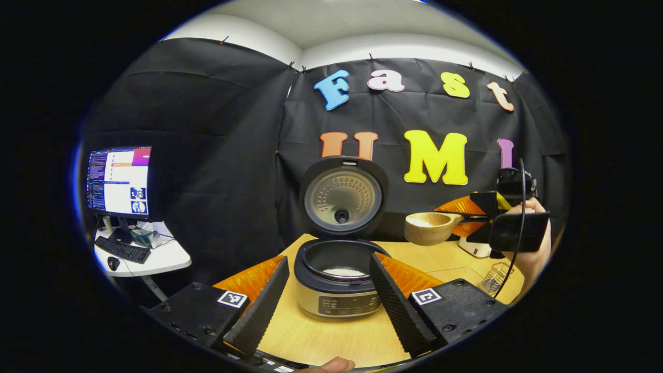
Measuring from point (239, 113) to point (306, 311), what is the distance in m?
1.015

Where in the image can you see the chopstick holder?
[494, 278]

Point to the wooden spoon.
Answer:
(432, 227)

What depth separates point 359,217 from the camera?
0.418 m

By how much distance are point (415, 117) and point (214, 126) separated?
40.76 inches

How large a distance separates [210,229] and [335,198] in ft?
2.335

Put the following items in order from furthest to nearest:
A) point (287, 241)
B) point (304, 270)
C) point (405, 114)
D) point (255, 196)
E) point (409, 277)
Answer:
point (287, 241)
point (255, 196)
point (405, 114)
point (304, 270)
point (409, 277)

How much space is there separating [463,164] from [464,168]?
0.077ft

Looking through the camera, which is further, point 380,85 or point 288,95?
point 288,95

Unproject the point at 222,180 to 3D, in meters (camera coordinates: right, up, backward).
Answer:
(-0.551, 0.045, -0.709)

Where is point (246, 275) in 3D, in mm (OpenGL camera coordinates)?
(-64, -76, -97)

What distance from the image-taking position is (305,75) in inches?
36.92

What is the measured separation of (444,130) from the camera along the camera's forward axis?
63.4 cm

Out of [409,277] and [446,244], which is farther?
[446,244]

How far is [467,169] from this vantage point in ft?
1.939

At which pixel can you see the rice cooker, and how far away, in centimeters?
(336, 275), 24.5 centimeters

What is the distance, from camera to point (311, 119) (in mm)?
926

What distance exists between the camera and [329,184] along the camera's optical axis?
386 mm

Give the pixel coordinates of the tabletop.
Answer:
(331, 337)

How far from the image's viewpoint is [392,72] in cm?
71.8

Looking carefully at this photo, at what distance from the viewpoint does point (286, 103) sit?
3.142 feet
